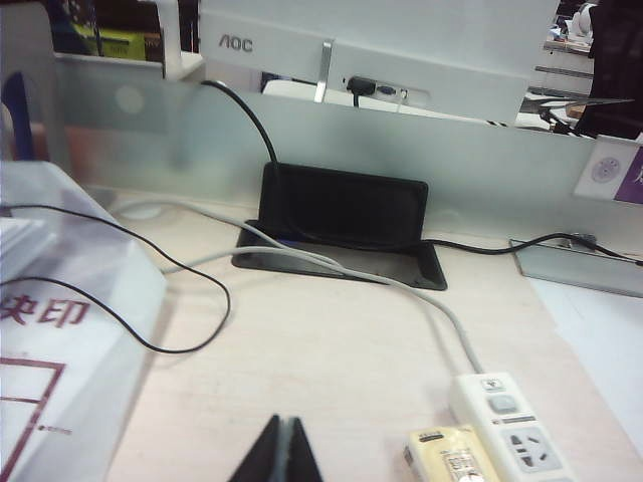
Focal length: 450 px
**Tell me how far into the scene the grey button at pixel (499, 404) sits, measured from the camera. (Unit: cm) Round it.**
37 centimeters or so.

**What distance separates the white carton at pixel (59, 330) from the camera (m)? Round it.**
0.38 meters or so.

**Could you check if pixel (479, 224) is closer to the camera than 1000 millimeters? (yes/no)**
yes

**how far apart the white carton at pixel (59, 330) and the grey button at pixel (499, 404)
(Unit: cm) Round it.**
I'd say 36 centimeters.

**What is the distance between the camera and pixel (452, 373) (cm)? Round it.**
Close to 44 centimeters.

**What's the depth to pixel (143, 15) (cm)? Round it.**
I'd say 79 centimeters.

